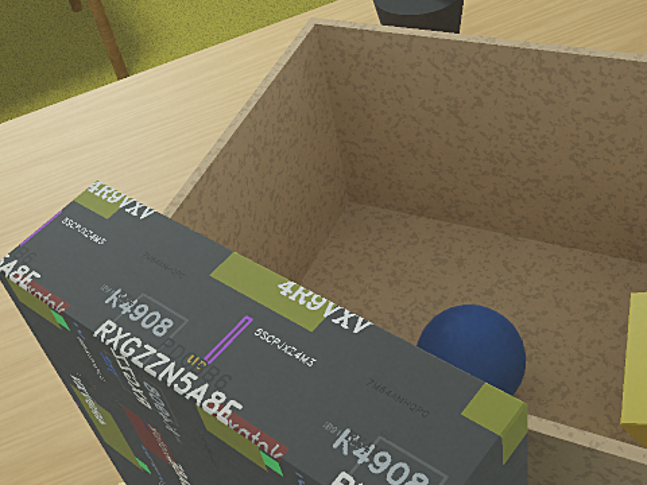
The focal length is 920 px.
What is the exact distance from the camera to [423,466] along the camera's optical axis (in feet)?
0.80

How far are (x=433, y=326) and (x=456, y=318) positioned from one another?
0.051ft

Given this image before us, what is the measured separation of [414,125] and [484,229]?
0.10 metres

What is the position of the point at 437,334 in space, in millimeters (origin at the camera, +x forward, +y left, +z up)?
(552, -68, -55)

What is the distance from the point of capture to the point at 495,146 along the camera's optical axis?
624mm

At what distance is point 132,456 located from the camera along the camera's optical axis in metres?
0.38

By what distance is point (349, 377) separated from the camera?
266 mm

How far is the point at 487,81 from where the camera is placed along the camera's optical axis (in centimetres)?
58.7

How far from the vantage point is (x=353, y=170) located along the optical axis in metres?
0.70

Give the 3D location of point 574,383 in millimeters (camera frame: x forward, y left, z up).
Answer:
(586, -158, -89)

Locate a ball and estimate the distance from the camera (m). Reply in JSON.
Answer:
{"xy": [477, 345], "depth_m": 0.540}

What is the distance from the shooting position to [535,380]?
592 millimetres

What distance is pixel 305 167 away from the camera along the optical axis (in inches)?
25.42

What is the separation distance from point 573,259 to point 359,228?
159mm
